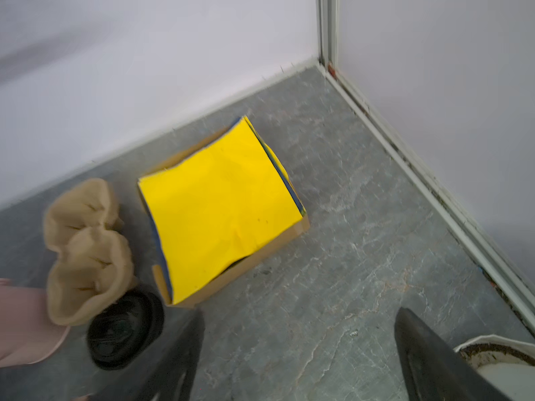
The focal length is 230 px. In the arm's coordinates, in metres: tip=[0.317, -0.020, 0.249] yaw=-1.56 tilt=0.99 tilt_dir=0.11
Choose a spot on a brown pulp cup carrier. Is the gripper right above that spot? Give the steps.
Brown pulp cup carrier: at (85, 250)
Spot straight below the gripper: (323, 330)
Offset right in the picture ≈ -0.338 m
Offset up in the picture ≈ 0.092 m
Picture right, in the arm's axes = (cos(yaw), sin(yaw)) = (cos(-1.56), sin(-1.56)) = (0.011, -1.000)
Picture up, in the arm's axes = (-sin(yaw), cos(yaw)) = (1.000, 0.011)
Move = offset right × picture right + offset up × picture up = -0.338 × (0.011, -1.000) + 0.092 × (1.000, 0.011) = (0.088, 0.339) m
Target = tip + move = (0.317, -0.020) + (0.088, 0.339) = (0.405, 0.319) m
Distance to move = √(0.088² + 0.339²) = 0.350 m
Lined up (within 0.02 m)? 0.350 ≥ 0.02, so no
